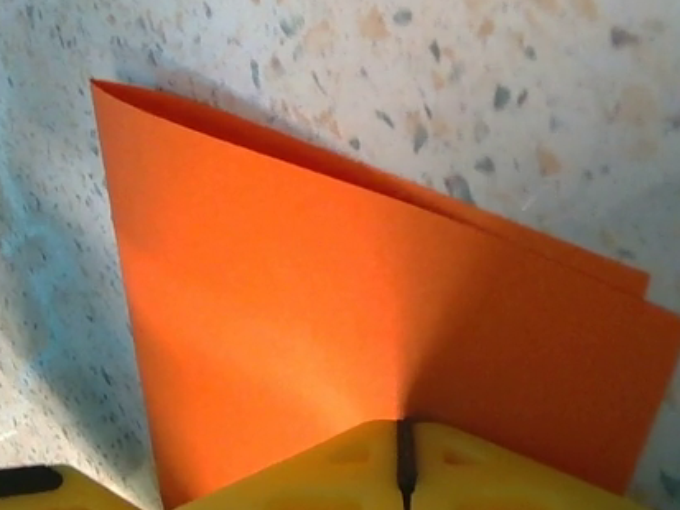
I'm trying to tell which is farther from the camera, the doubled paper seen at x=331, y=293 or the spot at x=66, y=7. The spot at x=66, y=7
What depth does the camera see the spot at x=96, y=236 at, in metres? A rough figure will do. 0.14 m
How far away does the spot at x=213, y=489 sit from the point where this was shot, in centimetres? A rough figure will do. 14 cm
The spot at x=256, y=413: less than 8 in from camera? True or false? True
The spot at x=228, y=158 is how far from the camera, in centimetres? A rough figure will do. 10 cm
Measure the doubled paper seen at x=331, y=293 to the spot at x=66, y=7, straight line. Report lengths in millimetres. 75 mm
